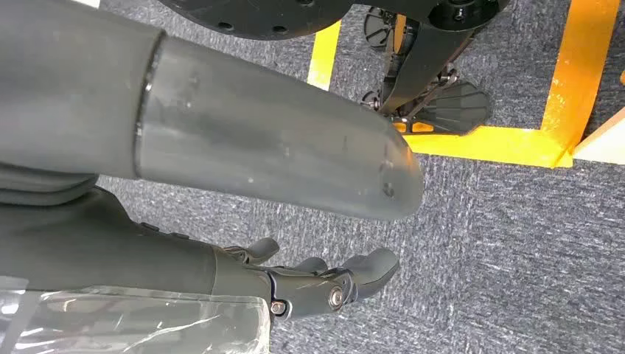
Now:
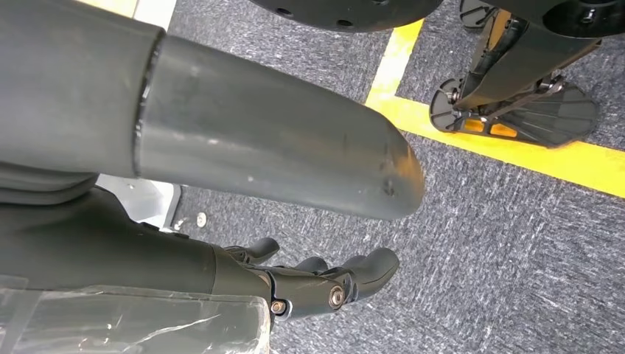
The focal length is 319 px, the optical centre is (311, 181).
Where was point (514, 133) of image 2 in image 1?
[431, 128]
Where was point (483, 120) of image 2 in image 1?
[404, 121]
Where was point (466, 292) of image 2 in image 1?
[424, 278]
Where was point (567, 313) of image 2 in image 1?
[509, 272]
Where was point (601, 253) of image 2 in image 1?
[520, 213]
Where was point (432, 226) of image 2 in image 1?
[382, 225]
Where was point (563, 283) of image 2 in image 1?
[499, 247]
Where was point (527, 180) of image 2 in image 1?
[451, 166]
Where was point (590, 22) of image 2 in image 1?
[462, 19]
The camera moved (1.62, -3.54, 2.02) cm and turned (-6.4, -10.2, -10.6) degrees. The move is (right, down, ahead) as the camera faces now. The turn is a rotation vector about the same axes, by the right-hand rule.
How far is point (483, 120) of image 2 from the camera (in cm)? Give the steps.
In image 1: (404, 121)
Lens distortion: small
With the camera's turn undone = (404, 121) rotated by (6.4, 10.2, 10.6) degrees = (487, 103)
Disparity in y = 103 - 120 = -17 px
Pixels from centre = 103 - 181 = -78 px
Depth = (focal length * move down - pixels from centre * move ahead) / disparity = (319 * (-3.54) - (-78) * 2.02) / (-17) = (-1129.26 - (-157.56)) / (-17) = -971.7 / (-17) = 57.2 cm
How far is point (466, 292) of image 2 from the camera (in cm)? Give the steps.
In image 1: (424, 278)
Lens distortion: small
With the camera's turn undone = (424, 278) rotated by (6.4, 10.2, 10.6) degrees = (470, 271)
Disparity in y = 271 - 292 = -21 px
Pixels from centre = 271 - 181 = 90 px
Depth = (focal length * move down - pixels from centre * move ahead) / disparity = (319 * (-3.54) - 90 * 2.02) / (-21) = (-1129.26 - 181.8) / (-21) = -1311.06 / (-21) = 62.4 cm
